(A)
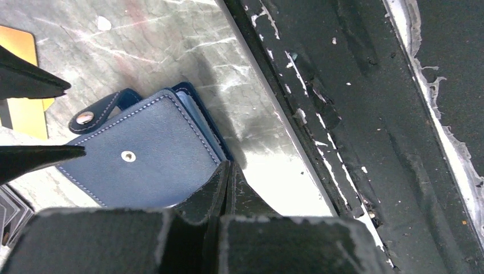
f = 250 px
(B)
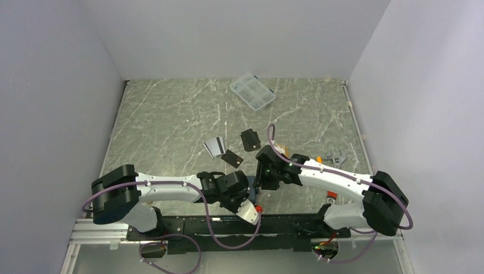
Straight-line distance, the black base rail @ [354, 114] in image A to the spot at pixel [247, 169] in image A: 8 cm.
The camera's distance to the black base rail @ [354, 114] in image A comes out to 14 cm.
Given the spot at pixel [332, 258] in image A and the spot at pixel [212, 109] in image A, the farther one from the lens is the spot at pixel [212, 109] in image A.
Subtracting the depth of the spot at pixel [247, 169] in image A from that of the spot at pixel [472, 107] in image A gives -5 cm.
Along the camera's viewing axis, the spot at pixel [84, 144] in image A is 15 cm out.
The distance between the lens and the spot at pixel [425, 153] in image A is 14 cm.
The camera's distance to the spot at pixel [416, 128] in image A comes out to 13 cm.
